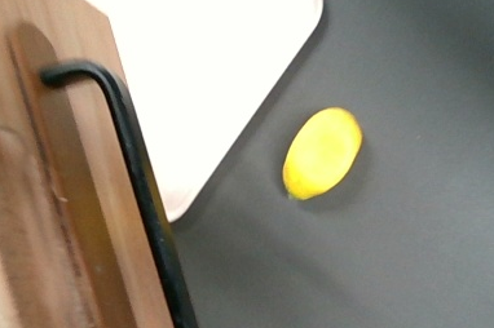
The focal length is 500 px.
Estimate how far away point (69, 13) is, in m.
0.24
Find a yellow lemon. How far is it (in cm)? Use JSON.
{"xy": [326, 142], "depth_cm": 41.5}
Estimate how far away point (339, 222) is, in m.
0.46
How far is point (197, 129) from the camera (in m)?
0.46
